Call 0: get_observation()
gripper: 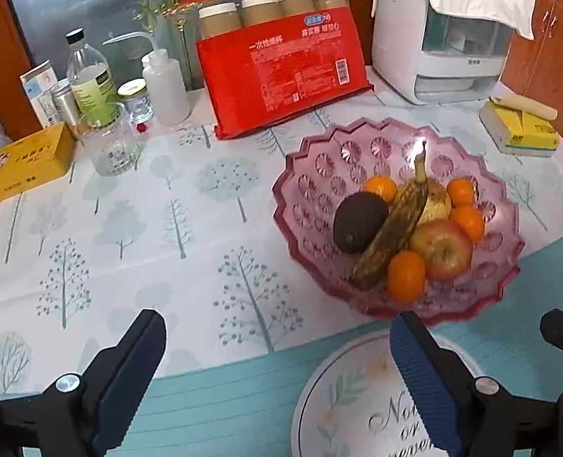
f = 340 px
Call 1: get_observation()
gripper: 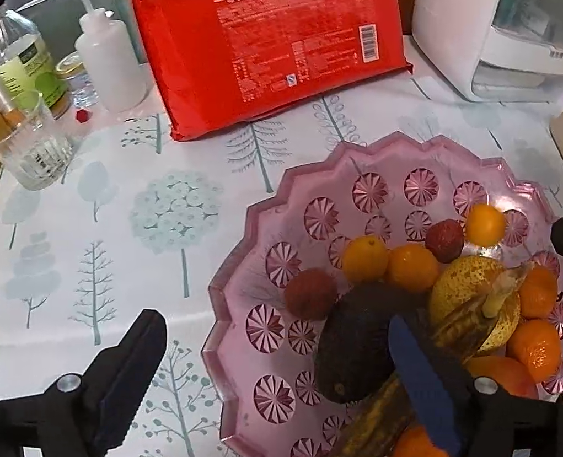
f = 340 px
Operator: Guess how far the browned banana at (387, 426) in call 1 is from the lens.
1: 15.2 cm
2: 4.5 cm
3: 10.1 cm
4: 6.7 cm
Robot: 1
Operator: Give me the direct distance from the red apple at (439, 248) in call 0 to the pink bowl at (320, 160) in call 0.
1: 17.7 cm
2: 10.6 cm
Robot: 1
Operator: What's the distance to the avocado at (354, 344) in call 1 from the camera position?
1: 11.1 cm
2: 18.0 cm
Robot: 2
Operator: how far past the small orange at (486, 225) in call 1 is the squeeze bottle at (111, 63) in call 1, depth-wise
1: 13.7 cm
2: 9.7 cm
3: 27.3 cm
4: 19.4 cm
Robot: 2
